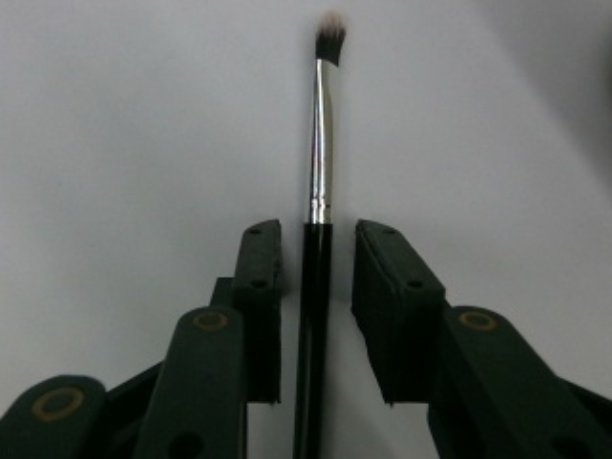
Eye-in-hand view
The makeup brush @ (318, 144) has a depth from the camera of 4 inches.
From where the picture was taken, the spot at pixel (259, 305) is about 3 inches away.
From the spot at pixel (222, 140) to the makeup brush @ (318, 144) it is 1 inch.
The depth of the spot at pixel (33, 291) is 4 inches.
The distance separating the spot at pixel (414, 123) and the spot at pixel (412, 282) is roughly 2 inches.
